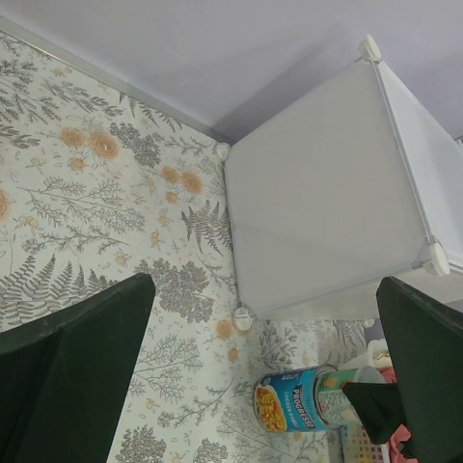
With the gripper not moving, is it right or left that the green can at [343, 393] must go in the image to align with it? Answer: left
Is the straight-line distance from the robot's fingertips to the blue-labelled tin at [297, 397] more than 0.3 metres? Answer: yes
